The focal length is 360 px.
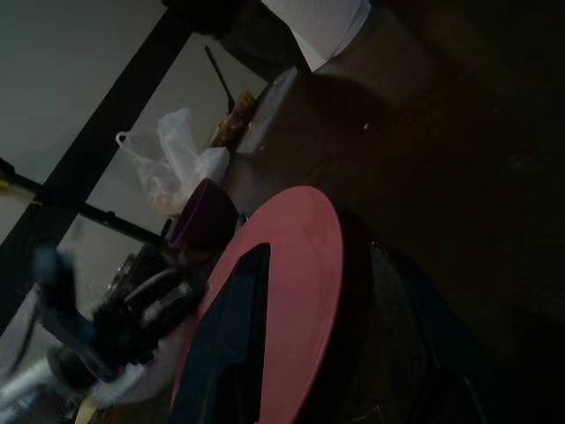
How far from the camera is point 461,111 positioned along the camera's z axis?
0.654ft

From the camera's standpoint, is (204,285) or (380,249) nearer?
(380,249)

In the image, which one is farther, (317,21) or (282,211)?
(317,21)

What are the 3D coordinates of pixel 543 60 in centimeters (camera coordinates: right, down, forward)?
(12.1, -6.7, 16.6)

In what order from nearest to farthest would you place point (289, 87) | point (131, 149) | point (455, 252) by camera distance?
point (455, 252), point (289, 87), point (131, 149)

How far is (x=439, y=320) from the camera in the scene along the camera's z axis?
0.073 metres

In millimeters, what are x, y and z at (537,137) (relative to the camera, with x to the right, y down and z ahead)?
(106, -28, 149)

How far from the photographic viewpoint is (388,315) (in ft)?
0.284

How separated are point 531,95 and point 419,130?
0.069 metres

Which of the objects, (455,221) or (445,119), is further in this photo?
(445,119)

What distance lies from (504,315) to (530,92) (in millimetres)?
105

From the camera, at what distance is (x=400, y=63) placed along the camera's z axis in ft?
0.980

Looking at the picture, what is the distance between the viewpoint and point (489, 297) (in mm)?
131

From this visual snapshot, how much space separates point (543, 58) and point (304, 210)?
0.535ft

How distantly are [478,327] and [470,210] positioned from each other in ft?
0.177

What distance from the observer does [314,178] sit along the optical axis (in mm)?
335

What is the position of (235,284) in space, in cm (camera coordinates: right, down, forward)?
(-1.1, 1.9, 8.4)

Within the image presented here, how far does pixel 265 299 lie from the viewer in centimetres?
8.7

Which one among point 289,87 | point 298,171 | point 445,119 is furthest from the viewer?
point 289,87

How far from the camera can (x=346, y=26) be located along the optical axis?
432 mm

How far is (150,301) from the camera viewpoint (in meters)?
0.334

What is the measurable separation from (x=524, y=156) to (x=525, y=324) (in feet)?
0.235

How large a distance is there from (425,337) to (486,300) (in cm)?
7.8
